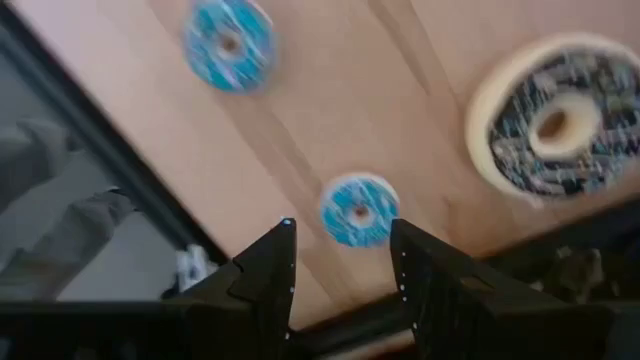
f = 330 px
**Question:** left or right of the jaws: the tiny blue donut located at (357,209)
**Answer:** Going by the photo, right.

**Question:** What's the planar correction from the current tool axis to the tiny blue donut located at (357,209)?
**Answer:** In gripper coordinates, pointing the fingers straight at the tiny blue donut located at (357,209) calls for a shift of 1 cm to the right and 3 cm down.

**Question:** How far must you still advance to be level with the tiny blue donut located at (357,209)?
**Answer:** Roughly 8 cm ahead of the tips.

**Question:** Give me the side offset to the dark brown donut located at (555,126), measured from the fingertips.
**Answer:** 11 cm to the right to line up with the dark brown donut located at (555,126).

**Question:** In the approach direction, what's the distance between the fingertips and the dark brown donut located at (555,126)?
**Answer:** I'd say 6 cm.

